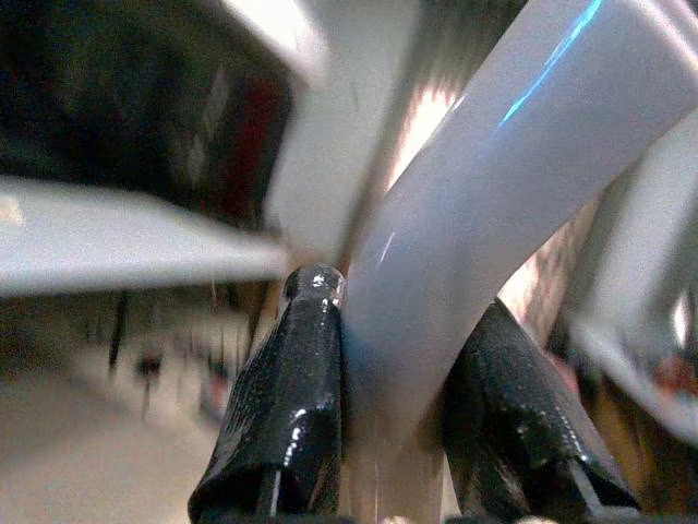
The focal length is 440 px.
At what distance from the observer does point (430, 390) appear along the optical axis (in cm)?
6.9

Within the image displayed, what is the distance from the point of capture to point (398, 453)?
75mm

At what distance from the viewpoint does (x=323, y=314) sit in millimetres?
74

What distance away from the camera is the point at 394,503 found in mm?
80

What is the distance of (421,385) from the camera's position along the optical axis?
0.068 metres

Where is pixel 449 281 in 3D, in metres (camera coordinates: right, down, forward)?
(0.014, 0.003, 0.063)

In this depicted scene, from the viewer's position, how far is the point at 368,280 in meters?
0.067

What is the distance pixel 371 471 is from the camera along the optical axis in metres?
0.076

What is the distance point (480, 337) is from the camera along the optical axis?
0.062 meters

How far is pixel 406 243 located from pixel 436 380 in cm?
2.2

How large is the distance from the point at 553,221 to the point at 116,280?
940mm

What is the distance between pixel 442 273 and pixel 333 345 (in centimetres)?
1.9

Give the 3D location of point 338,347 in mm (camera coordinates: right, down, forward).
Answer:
(-2, 14, 69)

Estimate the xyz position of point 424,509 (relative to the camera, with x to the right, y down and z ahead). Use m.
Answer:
(0.014, 0.047, 0.083)

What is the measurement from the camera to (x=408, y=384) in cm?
6.9
